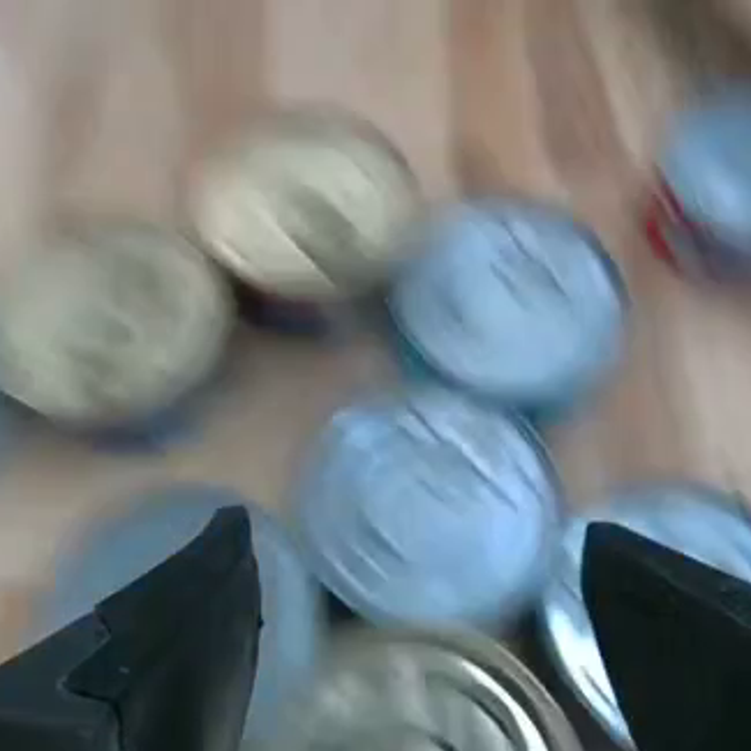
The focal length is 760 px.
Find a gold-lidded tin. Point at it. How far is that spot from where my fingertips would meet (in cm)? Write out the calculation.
Where the fingertips would meet: pixel (433, 551), depth ≈ 10.9 cm
Gold-lidded tin: pixel (426, 738), depth ≈ 20.1 cm
Forward = object depth - fingertip depth = 20.1 - 10.9 = 9.2 cm
Right of the fingertips ≈ 0.7 cm
Down from the fingertips ≈ 6.6 cm
Distance = √(forward² + right² + down²) = √(9.2² + 0.7² + 6.6²) = 11.3 cm
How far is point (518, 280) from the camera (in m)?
0.28
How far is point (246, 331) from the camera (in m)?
0.31
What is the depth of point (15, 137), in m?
0.36
